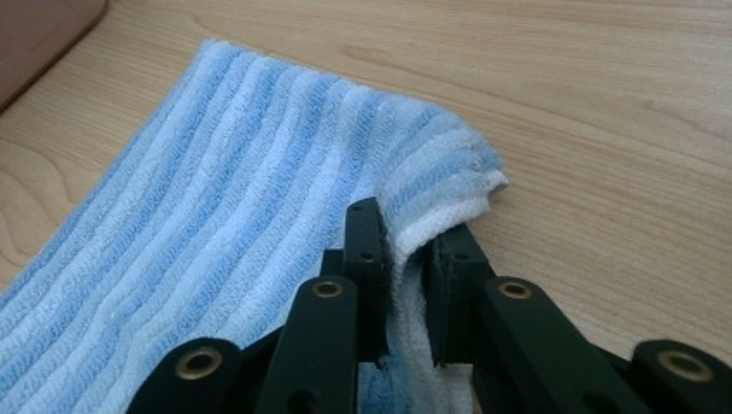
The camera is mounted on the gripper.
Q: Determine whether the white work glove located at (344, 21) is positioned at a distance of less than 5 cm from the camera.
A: I can't spot any white work glove.
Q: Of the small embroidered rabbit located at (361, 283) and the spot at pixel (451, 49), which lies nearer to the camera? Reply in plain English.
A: There isn't a small embroidered rabbit in this view.
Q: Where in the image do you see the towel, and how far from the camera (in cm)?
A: (448, 199), 8.7 cm
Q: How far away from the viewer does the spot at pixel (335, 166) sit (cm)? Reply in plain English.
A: The estimated depth of the spot at pixel (335, 166) from the camera is 11.8 cm.
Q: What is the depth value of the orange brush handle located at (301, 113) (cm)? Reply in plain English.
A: This photo doesn't show any orange brush handle.
